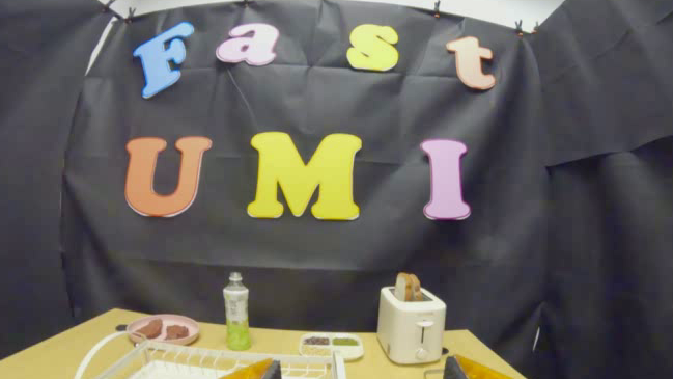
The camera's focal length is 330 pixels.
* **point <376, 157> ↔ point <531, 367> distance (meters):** 1.07
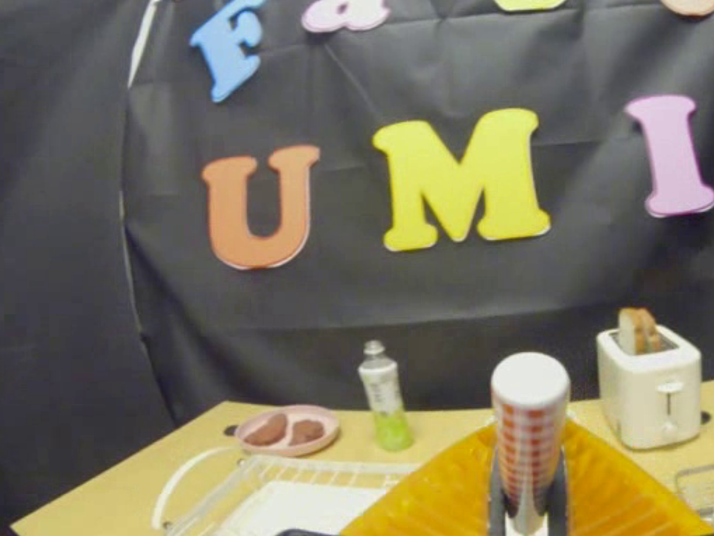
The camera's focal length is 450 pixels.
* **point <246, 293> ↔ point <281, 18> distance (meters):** 0.78
